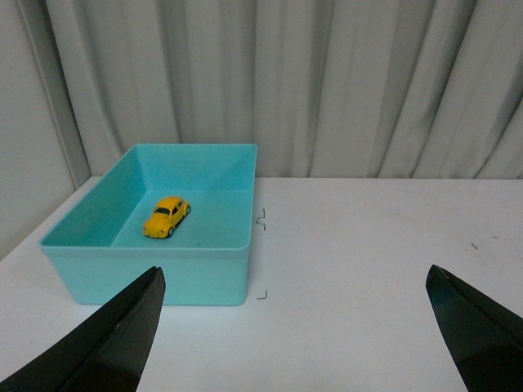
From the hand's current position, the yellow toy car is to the left.
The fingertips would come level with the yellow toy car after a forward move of 0.360m.
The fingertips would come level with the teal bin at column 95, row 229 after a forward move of 0.311m.
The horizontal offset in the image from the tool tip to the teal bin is 0.250m to the left.
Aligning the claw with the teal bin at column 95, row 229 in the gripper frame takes 0.250m to the left and 0.202m down.
